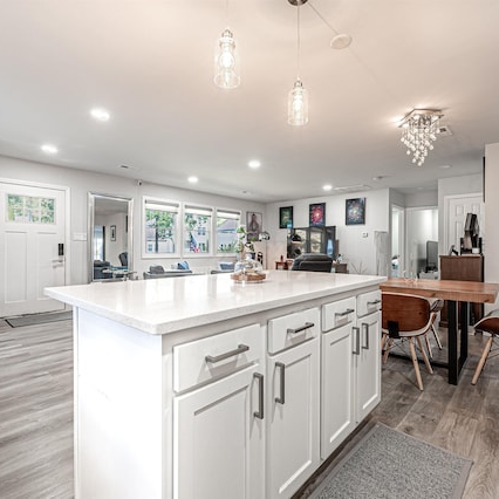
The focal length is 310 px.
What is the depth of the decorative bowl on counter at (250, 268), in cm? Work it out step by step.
Edge pixels: (230, 273), (266, 273)
Real span ≈ 20.2 cm
Span in the image = 266 − 230 = 36 px
Depth = focal length × real span / span in the image = 310 × 20.2 / 36 = 173.9 cm
